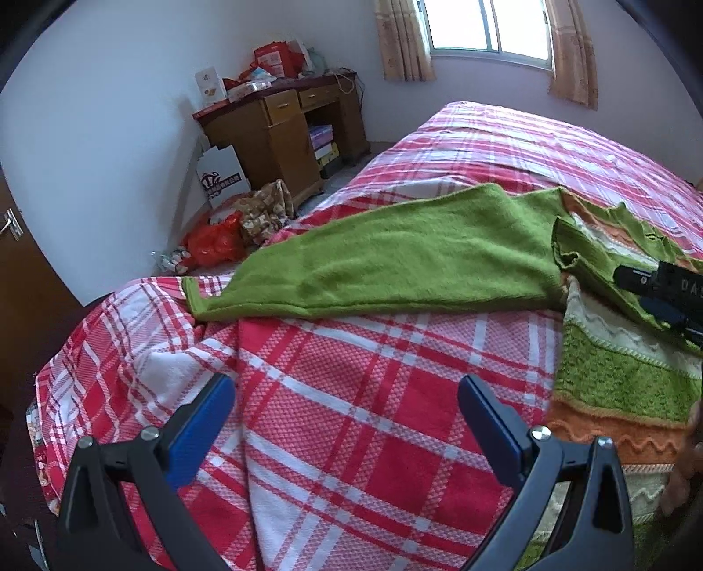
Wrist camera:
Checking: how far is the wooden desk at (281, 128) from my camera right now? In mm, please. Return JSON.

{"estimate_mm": 1184}

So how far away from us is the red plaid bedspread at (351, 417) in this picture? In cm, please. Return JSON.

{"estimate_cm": 13.1}

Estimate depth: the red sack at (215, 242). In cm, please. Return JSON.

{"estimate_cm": 125.3}

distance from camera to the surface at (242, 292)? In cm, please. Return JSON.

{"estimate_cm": 20.3}

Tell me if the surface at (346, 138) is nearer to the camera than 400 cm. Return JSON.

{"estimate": true}

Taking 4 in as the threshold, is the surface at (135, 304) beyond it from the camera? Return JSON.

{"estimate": true}

